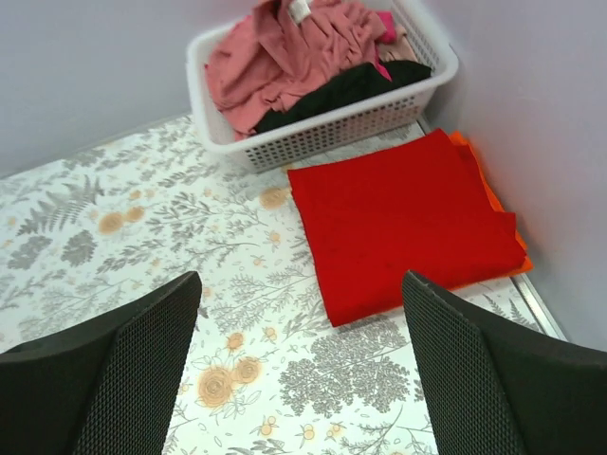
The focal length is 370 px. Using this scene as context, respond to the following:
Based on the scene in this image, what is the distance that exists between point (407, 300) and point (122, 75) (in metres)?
0.646

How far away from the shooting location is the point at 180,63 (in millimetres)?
624

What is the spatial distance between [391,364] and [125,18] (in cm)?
60.3

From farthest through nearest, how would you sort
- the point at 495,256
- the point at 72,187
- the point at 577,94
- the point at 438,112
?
the point at 72,187, the point at 438,112, the point at 495,256, the point at 577,94

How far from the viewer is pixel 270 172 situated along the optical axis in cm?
57.4

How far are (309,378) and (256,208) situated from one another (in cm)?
24.9

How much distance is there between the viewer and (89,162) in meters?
0.657

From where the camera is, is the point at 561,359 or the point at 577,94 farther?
the point at 577,94

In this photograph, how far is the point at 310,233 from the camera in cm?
45.9

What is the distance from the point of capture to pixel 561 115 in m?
0.339

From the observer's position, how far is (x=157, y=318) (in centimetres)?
10.7

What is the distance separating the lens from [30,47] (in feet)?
1.783

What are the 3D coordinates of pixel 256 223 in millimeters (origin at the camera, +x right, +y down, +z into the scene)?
(-68, -12, 534)

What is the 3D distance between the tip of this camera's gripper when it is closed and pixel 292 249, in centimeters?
35.5

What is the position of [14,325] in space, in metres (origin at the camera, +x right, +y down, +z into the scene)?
(-0.412, 0.134, 0.524)

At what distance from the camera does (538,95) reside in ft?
1.182

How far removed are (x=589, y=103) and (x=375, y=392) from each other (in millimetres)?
339

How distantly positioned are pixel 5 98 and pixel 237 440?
0.631 m

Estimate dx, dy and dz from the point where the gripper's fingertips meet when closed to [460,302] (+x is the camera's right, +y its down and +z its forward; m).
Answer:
(0.047, 0.001, -0.042)

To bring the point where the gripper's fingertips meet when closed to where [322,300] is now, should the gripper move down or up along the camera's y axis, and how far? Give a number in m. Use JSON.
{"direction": "down", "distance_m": 0.059}

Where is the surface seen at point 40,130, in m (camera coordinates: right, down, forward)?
(-0.467, -0.180, 0.653)

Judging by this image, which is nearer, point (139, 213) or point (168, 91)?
point (139, 213)

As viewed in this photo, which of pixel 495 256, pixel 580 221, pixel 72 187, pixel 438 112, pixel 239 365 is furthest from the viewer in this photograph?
pixel 72 187

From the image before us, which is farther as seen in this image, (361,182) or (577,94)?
(361,182)

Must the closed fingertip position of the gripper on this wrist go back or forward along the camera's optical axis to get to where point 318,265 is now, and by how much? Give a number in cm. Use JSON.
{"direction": "forward", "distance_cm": 29.3}

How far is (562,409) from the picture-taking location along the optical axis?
5.7 centimetres

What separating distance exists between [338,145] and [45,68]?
18.52 inches
